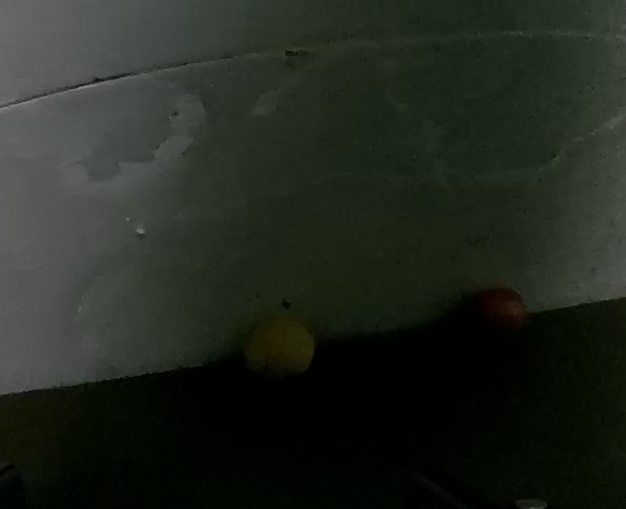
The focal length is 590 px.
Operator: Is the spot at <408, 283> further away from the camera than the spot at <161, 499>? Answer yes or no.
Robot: yes
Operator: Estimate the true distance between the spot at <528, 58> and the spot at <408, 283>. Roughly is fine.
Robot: about 11 cm
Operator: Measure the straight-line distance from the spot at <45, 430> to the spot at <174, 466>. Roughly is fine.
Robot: about 6 cm
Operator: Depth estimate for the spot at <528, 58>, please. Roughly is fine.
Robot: about 19 cm
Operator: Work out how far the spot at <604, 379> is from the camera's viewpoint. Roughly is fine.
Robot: about 25 cm
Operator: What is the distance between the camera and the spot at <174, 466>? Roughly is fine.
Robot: about 22 cm
